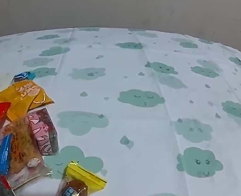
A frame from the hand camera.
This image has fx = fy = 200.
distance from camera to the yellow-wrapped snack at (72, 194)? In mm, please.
149
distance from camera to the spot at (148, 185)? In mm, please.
189
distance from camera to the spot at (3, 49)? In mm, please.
456
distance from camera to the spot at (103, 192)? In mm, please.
178
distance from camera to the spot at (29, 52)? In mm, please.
430
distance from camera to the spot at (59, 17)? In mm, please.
1137
